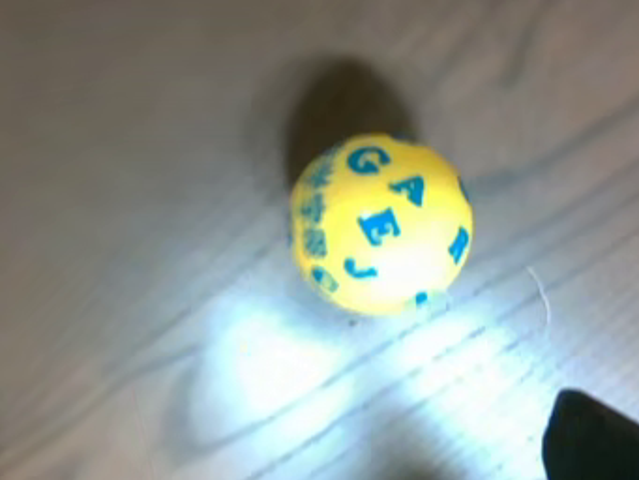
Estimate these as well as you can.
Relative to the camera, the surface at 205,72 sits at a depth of 237 millimetres.
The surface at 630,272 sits 286 millimetres from the camera.
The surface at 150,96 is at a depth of 238 millimetres.
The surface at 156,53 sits 233 millimetres from the camera.
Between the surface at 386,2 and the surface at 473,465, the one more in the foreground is the surface at 386,2.
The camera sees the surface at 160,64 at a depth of 234 millimetres.
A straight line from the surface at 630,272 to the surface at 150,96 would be 221 millimetres long.
